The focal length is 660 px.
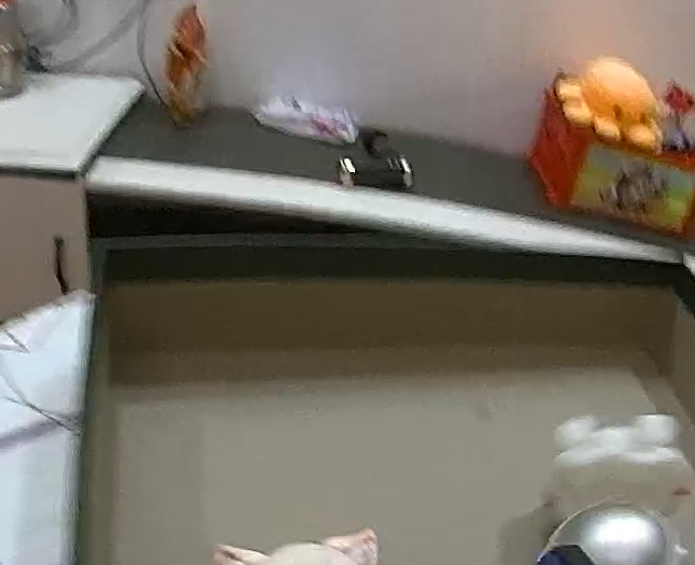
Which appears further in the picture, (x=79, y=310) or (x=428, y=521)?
(x=79, y=310)

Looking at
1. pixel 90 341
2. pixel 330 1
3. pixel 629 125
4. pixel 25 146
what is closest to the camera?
pixel 90 341

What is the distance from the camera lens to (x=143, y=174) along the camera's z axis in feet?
3.341

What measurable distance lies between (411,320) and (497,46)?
1.102 meters

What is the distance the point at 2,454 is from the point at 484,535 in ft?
0.593

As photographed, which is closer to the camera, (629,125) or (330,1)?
(629,125)

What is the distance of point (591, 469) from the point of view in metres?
0.195

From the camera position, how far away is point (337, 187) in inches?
42.32

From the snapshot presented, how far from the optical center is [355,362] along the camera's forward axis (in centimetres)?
28.2

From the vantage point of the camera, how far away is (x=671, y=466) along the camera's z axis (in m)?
0.187

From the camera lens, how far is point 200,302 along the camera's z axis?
257mm

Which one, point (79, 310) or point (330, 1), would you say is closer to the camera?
point (79, 310)

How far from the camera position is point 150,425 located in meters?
0.239

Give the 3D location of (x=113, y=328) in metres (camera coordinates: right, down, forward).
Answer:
(-0.091, 0.017, 0.248)

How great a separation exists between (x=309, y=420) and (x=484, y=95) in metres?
1.165

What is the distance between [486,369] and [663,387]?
0.336ft

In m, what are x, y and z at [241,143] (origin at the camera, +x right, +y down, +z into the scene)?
(-0.183, -0.249, 1.155)

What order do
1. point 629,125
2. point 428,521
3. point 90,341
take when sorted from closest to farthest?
1. point 90,341
2. point 428,521
3. point 629,125

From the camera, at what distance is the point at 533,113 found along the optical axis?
1.315 metres

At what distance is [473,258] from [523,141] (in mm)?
1150

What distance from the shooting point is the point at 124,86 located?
4.017 feet

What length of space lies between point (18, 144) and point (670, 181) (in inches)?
45.72

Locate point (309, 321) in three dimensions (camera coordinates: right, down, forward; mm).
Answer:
(-16, 16, 273)
